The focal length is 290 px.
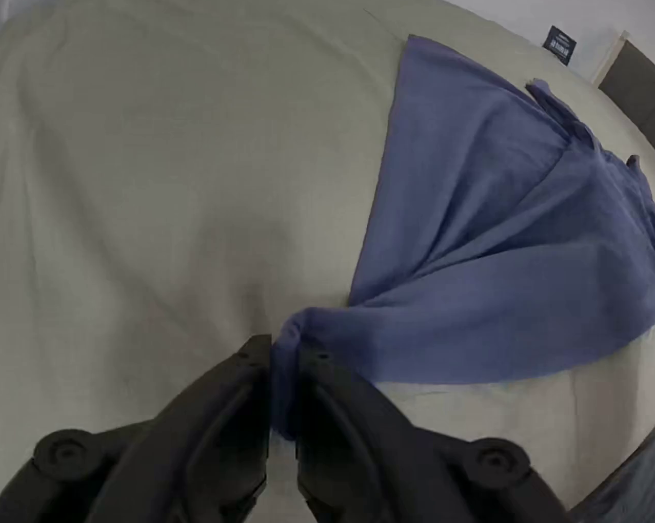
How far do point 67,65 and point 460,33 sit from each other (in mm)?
638

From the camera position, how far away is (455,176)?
0.640 ft

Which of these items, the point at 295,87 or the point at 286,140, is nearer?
the point at 286,140

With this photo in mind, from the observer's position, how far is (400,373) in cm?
14.4

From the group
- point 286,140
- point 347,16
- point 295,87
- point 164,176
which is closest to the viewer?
point 164,176

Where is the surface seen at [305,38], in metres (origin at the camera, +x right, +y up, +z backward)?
(-0.016, 0.233, -0.243)

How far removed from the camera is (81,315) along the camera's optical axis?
0.10 m

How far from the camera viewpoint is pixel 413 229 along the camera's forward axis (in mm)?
171

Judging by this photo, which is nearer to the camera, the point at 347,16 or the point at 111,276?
the point at 111,276

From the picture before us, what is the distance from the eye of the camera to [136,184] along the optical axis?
0.440ft

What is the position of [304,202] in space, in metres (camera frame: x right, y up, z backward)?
(-0.012, 0.032, -0.155)

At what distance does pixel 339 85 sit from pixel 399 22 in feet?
0.92

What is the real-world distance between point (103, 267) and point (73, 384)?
0.06 m

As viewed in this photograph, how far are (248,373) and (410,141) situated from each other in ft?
0.62

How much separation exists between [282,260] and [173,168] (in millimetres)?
84

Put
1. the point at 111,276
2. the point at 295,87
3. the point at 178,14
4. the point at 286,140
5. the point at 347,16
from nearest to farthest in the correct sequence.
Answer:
the point at 111,276
the point at 286,140
the point at 295,87
the point at 178,14
the point at 347,16

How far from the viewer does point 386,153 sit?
0.618 ft

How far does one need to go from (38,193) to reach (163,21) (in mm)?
268

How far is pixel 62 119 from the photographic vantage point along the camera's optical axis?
0.14 m

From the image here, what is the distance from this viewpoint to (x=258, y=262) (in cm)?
13.5

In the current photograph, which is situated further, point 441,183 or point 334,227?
point 441,183

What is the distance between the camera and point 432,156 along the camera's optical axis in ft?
0.65

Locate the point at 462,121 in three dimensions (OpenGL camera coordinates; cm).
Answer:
(12.3, 11.7, -21.9)
